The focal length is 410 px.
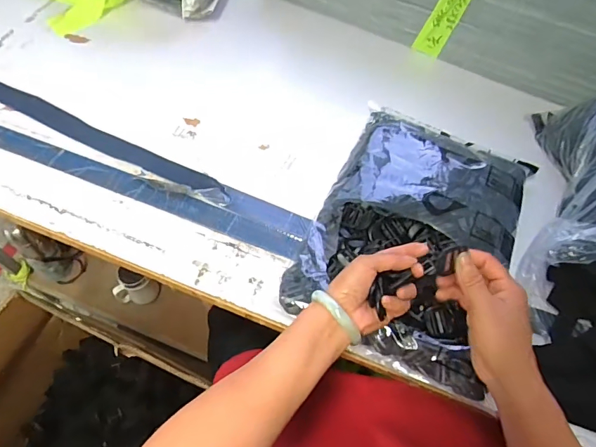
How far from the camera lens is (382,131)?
646 millimetres

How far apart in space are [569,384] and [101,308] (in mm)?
1058

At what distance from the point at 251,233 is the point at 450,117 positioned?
1.617ft

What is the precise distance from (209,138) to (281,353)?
15.92 inches

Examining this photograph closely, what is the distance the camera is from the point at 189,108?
709mm

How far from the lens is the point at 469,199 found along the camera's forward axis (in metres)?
0.576

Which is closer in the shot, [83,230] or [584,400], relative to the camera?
[584,400]

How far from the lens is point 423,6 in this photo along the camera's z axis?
2.440 ft

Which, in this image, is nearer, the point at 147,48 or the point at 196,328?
the point at 147,48

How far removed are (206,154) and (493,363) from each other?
19.25 inches

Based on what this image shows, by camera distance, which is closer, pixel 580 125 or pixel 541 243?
pixel 541 243

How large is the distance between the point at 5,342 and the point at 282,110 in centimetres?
67.7

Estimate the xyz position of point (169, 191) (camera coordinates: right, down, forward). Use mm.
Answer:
(-191, -48, 611)

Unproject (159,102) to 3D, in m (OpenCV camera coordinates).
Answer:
(-0.245, -0.214, 0.727)

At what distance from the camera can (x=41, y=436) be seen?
1000mm

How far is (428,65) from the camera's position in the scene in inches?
32.24

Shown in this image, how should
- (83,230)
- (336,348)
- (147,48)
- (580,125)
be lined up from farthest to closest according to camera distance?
1. (147,48)
2. (580,125)
3. (83,230)
4. (336,348)

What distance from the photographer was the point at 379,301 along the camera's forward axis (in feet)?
1.400

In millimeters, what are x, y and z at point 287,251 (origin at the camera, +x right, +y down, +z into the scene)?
(-15, 40, 575)

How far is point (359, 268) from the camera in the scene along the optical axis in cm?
43.3

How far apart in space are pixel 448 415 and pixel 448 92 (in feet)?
1.932

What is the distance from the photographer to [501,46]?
28.56 inches

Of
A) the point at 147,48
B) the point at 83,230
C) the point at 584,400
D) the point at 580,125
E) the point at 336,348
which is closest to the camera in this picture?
the point at 336,348
